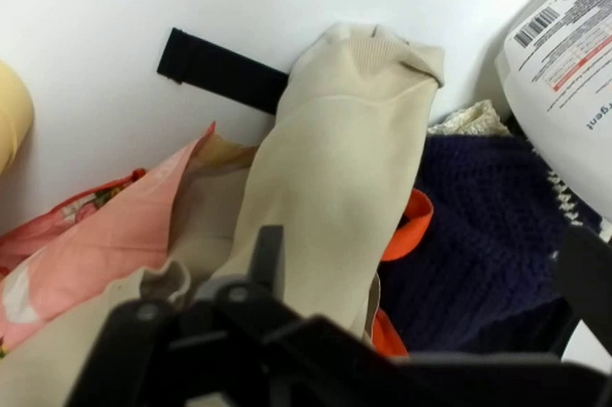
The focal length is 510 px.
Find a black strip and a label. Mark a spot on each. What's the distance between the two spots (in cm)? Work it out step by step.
Black strip: at (199, 63), depth ~ 38.1 cm
Label: at (604, 51), depth ~ 32.9 cm
Gap across the image ~ 27.6 cm
Depth gap = 38.1 - 32.9 = 5.2 cm
Straight-line distance = sqrt(gap across the image**2 + depth gap**2) = sqrt(27.6**2 + 5.2**2) = 28.1 cm
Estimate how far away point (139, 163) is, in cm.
42.5
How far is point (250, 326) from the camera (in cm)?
10.4
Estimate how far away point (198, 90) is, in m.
0.394
